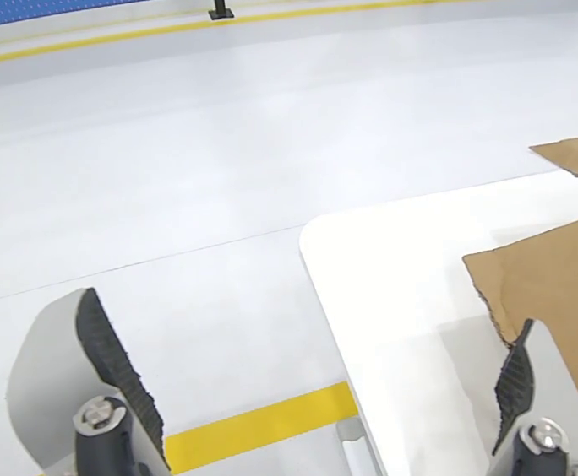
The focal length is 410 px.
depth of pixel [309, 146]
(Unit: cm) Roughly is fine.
175
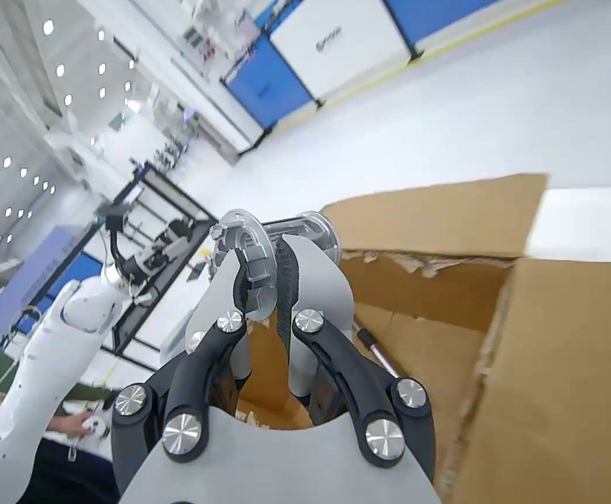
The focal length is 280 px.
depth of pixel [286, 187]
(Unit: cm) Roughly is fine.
281
